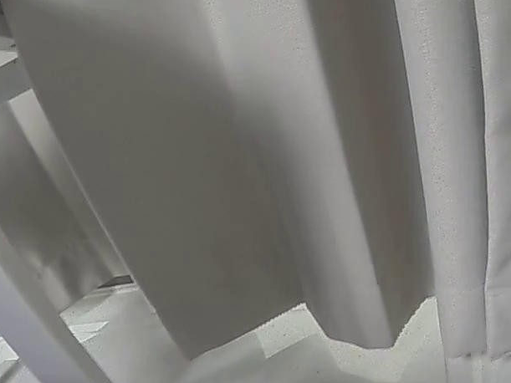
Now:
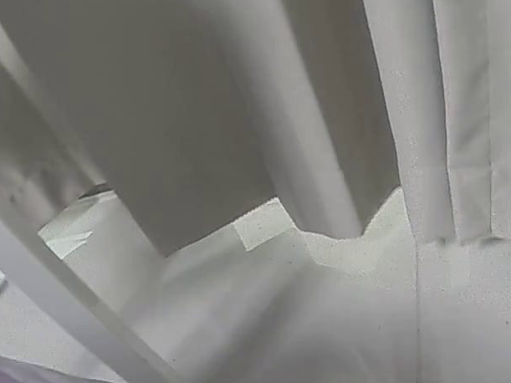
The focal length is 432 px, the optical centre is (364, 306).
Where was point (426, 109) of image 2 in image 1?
[468, 233]
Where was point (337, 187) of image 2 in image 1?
[373, 299]
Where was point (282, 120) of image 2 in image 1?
[322, 235]
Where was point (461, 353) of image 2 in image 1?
out of view
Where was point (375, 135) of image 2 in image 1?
[410, 252]
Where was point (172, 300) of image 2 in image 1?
out of view
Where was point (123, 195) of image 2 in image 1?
[152, 295]
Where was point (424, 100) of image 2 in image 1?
[467, 224]
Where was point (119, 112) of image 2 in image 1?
[156, 213]
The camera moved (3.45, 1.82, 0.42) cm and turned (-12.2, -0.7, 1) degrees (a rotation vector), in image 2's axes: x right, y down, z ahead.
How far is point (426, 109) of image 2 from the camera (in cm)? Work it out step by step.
Match in image 1: (468, 233)
Lens distortion: too large to triangulate
Depth by eye ≈ 28.3 cm
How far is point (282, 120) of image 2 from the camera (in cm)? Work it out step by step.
Match in image 1: (322, 235)
Lens distortion: too large to triangulate
Depth by eye ≈ 33.0 cm
